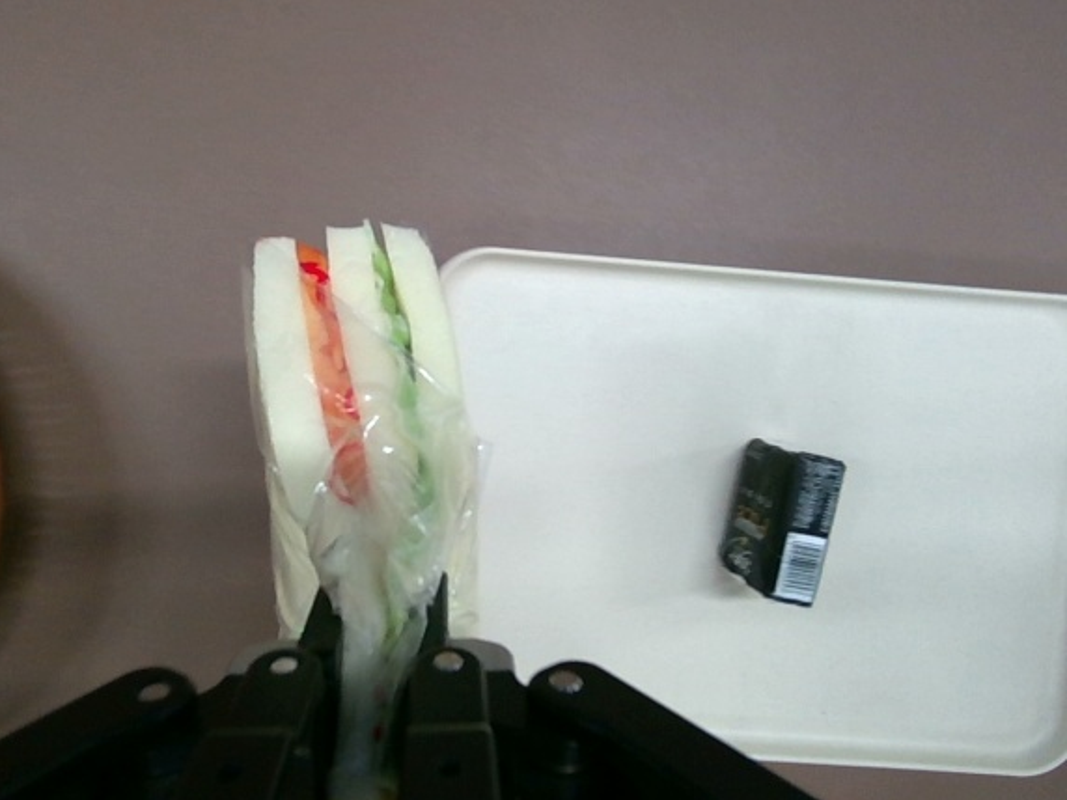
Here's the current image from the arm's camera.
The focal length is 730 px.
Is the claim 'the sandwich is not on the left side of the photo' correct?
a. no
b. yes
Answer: a
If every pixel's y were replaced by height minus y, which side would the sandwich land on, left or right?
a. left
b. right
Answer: a
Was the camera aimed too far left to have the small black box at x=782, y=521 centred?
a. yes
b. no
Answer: a
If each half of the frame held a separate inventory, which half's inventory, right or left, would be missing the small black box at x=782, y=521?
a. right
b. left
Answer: b
